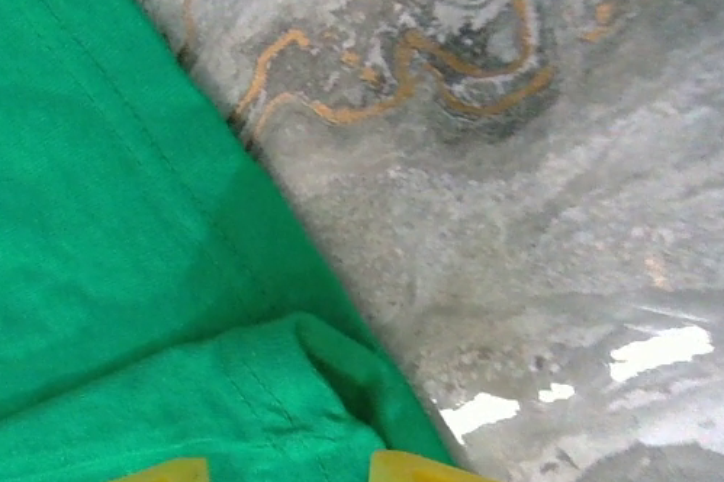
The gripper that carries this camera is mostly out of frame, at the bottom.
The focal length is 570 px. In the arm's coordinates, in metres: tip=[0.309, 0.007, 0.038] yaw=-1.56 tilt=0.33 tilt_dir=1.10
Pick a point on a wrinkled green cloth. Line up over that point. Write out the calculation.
Wrinkled green cloth: at (73, 295)
Spot straight below the gripper: (314, 426)
Gap right in the picture ≈ -0.056 m
Gap up in the picture ≈ 0.020 m
Picture right, in the arm's axes = (cos(yaw), sin(yaw)) = (cos(-1.56), sin(-1.56)) = (0.011, -1.000)
Picture up, in the arm's axes = (-sin(yaw), cos(yaw)) = (1.000, 0.011)
Move = gap right · picture right + gap up · picture up = -0.056 · (0.011, -1.000) + 0.020 · (1.000, 0.011) = (0.019, 0.056) m
Goal = tip + move = (0.309, 0.007) + (0.019, 0.056) = (0.328, 0.063) m
Length of the move = √(0.019² + 0.056²) = 0.059 m
Lined up already (within 0.02 m)? 0.059 ≥ 0.02, so no
